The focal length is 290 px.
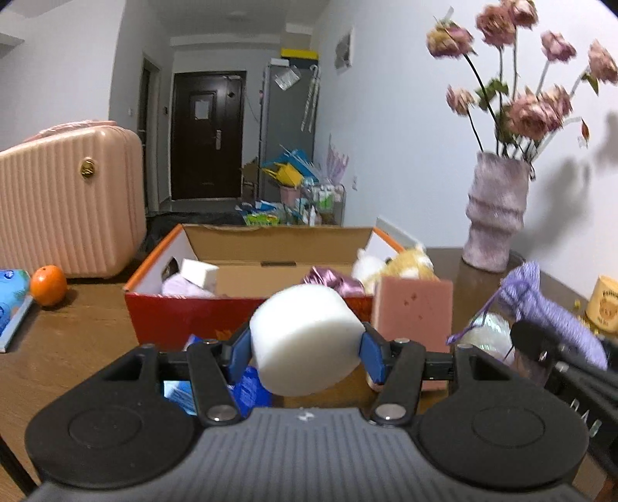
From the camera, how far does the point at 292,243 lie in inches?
18.75

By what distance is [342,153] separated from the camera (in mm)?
2075

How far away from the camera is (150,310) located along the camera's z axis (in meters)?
0.240

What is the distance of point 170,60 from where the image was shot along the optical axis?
3334 millimetres

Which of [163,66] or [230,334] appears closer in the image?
[230,334]

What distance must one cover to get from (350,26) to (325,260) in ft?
7.091

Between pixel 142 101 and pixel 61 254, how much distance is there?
3611 millimetres

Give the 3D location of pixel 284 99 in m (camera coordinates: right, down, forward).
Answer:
(-0.237, -1.610, 2.615)

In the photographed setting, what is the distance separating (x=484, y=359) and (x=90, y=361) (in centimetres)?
33.2

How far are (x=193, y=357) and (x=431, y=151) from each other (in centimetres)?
118.7

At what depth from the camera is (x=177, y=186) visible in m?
4.307

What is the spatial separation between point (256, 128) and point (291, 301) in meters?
4.690

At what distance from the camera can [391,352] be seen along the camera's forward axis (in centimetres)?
10.6

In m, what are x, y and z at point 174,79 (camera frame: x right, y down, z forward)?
(-2.118, -2.838, 3.587)

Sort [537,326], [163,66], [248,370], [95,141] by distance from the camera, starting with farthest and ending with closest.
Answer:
[163,66] → [95,141] → [248,370] → [537,326]

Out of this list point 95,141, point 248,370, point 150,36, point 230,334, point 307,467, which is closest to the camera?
point 307,467

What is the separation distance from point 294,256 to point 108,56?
275.2 cm

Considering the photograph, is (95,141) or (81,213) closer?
(95,141)

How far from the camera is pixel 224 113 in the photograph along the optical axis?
403.8 cm

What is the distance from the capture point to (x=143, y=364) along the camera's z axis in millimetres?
80

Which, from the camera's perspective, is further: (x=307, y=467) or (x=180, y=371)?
(x=180, y=371)

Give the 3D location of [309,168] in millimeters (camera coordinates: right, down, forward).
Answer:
(14, -745, 2318)

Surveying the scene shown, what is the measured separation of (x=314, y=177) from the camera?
233.0 centimetres
